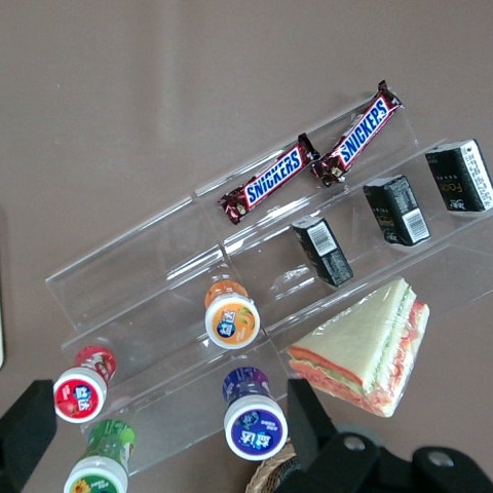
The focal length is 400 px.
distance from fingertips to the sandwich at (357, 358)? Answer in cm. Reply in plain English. Approximately 23.5 cm.
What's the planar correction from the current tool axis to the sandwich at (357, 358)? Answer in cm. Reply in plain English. The gripper should go 14.4 cm to the right and 6.5 cm down.
